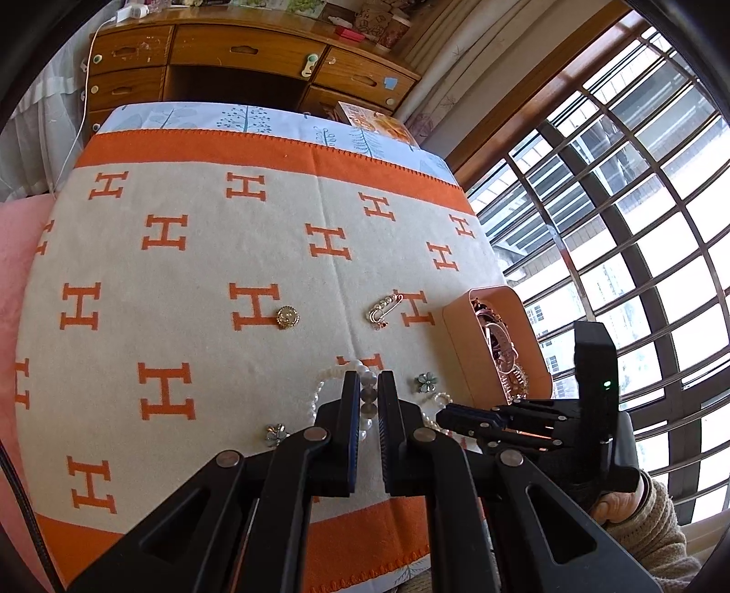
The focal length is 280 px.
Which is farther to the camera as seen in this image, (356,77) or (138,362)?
(356,77)

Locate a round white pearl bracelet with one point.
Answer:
(319,388)

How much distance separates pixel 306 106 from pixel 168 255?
863mm

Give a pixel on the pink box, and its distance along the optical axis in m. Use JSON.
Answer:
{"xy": [461, 338], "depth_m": 0.314}

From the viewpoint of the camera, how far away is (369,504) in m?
0.203

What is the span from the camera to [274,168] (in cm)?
30.7

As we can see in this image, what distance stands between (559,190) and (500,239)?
262 mm

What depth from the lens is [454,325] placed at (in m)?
0.321

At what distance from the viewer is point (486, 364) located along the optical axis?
0.286 m

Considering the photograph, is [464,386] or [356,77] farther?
[356,77]

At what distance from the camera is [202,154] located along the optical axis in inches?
10.40

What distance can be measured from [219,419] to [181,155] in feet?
0.982

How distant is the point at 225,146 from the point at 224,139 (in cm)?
1.8

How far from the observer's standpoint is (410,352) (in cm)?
29.0

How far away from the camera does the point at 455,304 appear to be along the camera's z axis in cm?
31.7

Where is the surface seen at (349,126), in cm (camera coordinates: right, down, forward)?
(-2.6, -33.7, 43.5)

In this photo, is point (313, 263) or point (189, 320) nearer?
point (189, 320)

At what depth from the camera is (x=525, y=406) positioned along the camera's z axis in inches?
8.33

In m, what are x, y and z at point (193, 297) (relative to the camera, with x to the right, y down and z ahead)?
(-0.144, -0.011, 0.207)
